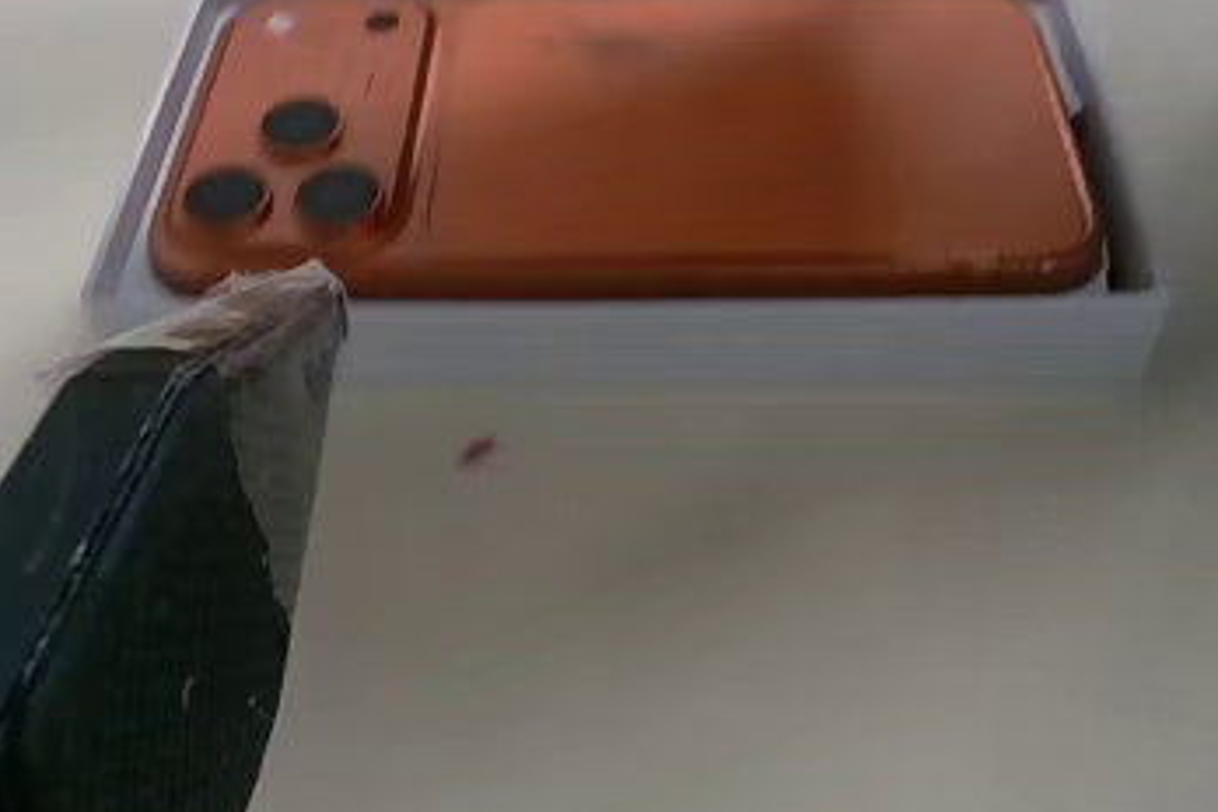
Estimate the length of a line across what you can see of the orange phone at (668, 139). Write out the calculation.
Actual size ≈ 16.1 cm
Edge pixels: (183, 139), (1072, 139)
Size in pixels = 1072 − 183 = 889 px
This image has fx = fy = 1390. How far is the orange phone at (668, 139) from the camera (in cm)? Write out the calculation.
Depth = focal length × actual size ÷ size in pixels = 1390 × 16.1 ÷ 889 = 25.2 cm
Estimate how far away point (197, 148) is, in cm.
25.0
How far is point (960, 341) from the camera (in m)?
0.227
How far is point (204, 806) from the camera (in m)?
0.074
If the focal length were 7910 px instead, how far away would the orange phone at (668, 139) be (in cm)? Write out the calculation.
Depth = focal length × actual size ÷ size in pixels = 7910 × 16.1 ÷ 889 = 143.3 cm
